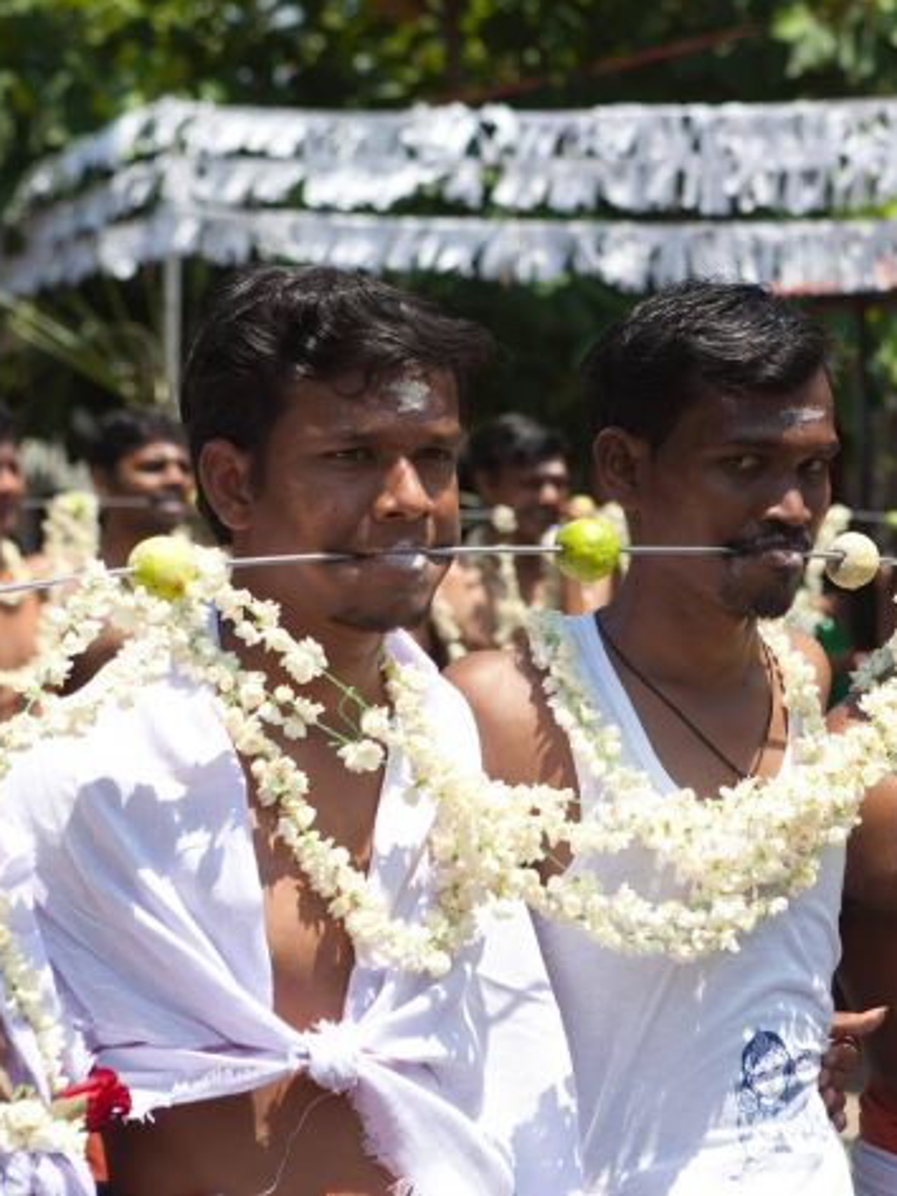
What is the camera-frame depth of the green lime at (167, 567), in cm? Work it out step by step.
Edge pixels: (127, 567), (199, 567)
True size across the view ≈ 8.7 cm
Apparent size = 199 - 127 = 72 px
Focal length ≈ 2600 px
Depth = focal length × true size / apparent size = 2600 × 8.7 / 72 = 314.2 cm
